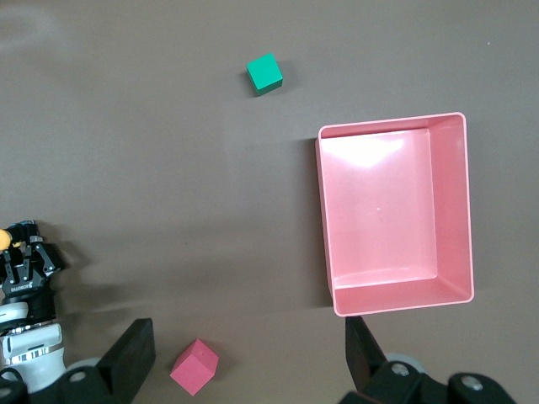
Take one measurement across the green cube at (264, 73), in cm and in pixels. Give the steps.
Physical span ≈ 5.3 cm
Edge pixels: (251, 79), (279, 68)
Span in pixels = √((279 − 251)² + (79 − 68)²) = 30 px
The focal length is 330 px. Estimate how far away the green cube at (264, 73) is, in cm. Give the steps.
Depth = focal length × physical span / span in pixels = 330 × 5.3 / 30 = 58.3 cm
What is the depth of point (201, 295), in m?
0.652
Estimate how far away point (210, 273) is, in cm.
64.8
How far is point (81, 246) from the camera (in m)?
0.637
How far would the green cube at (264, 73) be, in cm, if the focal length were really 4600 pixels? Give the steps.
Depth = focal length × physical span / span in pixels = 4600 × 5.3 / 30 = 812.7 cm
